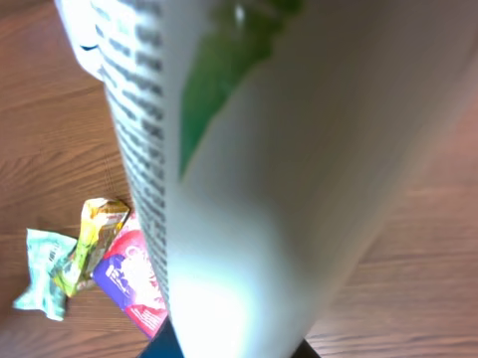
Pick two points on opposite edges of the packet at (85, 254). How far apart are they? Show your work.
Actual size ~ 13.8 cm
Edges: (67, 294), (110, 200)
Apparent size = sqrt((110 - 67)**2 + (294 - 200)**2) = 103 px
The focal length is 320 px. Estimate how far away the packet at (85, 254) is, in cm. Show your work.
Distance = focal length * actual size / apparent size = 320 * 13.8 / 103 = 42.9 cm
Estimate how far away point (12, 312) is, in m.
0.53
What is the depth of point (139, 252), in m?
0.40
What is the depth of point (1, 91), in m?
0.56
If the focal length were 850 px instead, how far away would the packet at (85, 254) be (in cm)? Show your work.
Distance = focal length * actual size / apparent size = 850 * 13.8 / 103 = 113.9 cm
